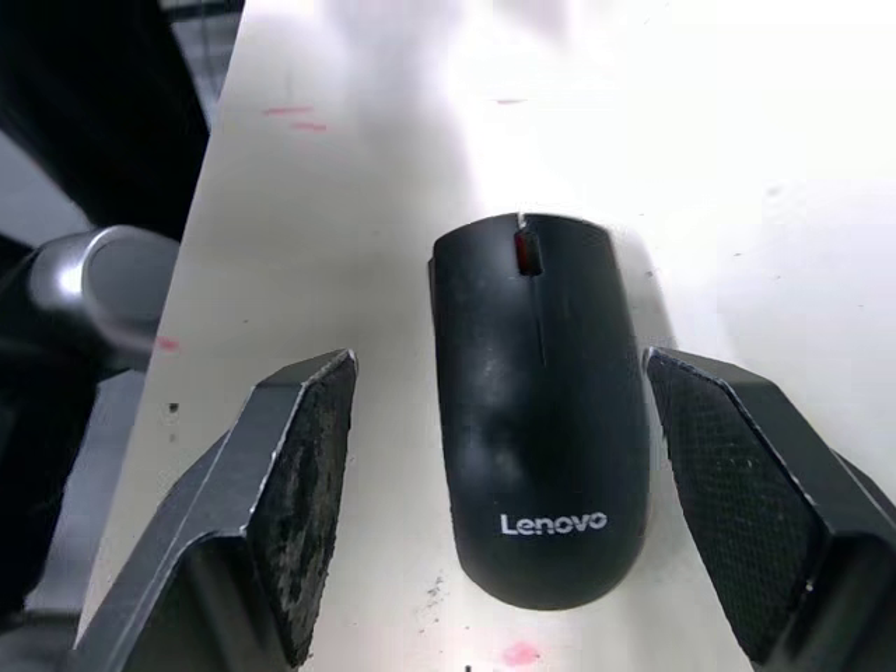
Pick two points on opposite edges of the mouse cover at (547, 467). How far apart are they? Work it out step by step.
Real size: about 11.1 cm
Opposite edges: (527, 214), (559, 609)
Size in pixels = sqrt((559 - 527)^2 + (609 - 214)^2) = 396 px
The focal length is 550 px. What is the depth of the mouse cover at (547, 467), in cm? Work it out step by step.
Distance from the camera = focal length * real size / size in pixels = 550 * 11.1 / 396 = 15.4 cm
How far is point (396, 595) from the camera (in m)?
0.154
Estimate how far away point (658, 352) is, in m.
0.098
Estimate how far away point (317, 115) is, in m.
0.241
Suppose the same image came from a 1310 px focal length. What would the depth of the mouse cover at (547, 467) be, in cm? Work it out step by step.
Distance from the camera = focal length * real size / size in pixels = 1310 * 11.1 / 396 = 36.7 cm
